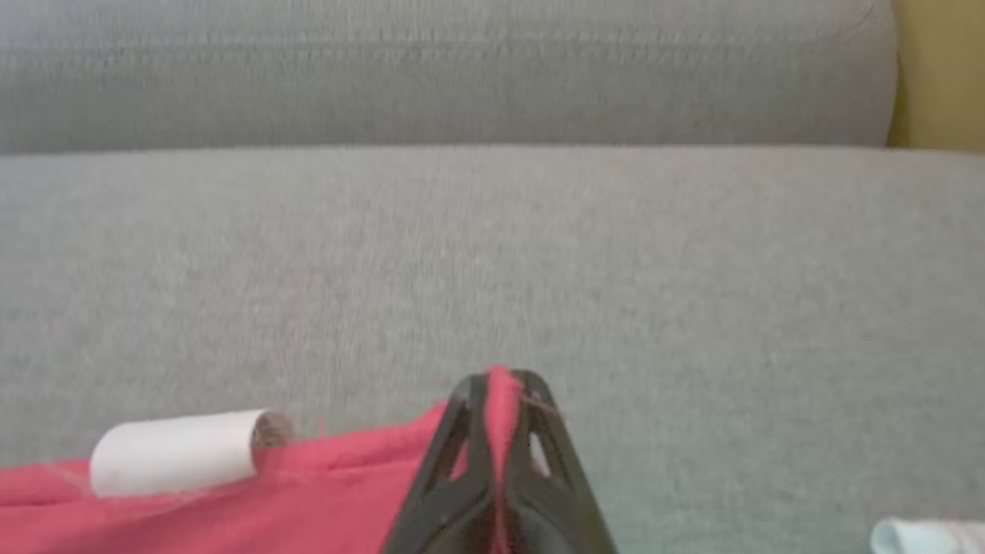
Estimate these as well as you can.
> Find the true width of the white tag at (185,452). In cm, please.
1.7 centimeters.
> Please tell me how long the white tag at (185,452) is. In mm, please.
43 millimeters.
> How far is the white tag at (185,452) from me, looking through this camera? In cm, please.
14.5 centimeters.
